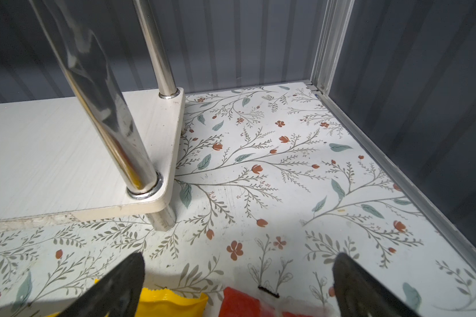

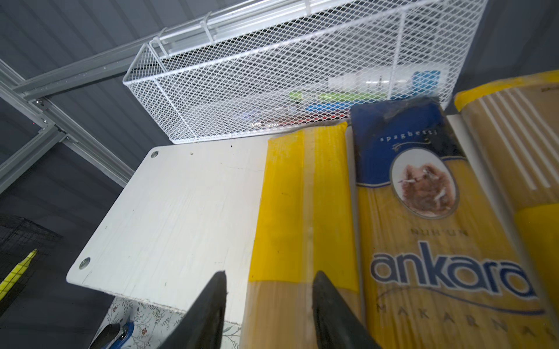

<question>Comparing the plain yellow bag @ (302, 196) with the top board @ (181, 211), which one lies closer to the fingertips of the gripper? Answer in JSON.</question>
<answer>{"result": "plain yellow bag"}</answer>
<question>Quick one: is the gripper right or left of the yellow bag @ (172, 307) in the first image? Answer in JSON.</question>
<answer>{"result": "right"}</answer>
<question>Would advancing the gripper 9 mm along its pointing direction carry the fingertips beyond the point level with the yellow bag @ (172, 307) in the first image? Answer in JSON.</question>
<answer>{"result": false}</answer>
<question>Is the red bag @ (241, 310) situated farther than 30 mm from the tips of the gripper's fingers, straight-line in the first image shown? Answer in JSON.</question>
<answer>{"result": true}</answer>
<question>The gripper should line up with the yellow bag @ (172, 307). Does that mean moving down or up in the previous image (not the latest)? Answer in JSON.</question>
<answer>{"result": "down"}</answer>
